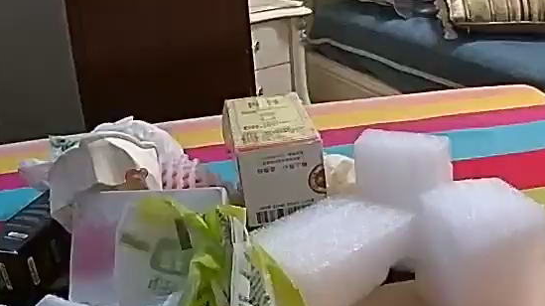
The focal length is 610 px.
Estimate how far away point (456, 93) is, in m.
0.684
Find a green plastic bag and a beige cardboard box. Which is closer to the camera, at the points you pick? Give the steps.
Green plastic bag: at (208, 301), depth ~ 24.9 cm
Beige cardboard box: at (274, 144), depth ~ 35.9 cm
Depths: 24.9 < 35.9
Answer: green plastic bag
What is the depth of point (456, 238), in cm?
29.1
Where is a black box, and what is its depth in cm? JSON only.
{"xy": [26, 251], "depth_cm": 36.3}
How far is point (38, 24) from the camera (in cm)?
165.5
